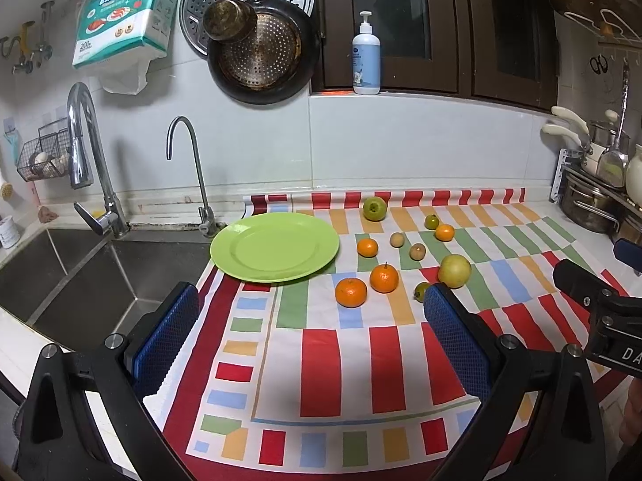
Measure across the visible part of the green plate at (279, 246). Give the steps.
True span ≈ 21.5 cm
Opposite edges: (210, 247), (338, 247)
Apparent span = 338 - 210 = 128 px
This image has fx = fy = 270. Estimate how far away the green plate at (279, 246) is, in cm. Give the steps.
Depth = focal length × true span / apparent span = 270 × 21.5 / 128 = 45.4 cm
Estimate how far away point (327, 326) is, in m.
0.309
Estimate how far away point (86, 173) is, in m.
0.323
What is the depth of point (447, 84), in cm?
55.6
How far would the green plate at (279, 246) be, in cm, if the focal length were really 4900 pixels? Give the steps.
Depth = focal length × true span / apparent span = 4900 × 21.5 / 128 = 823.0 cm
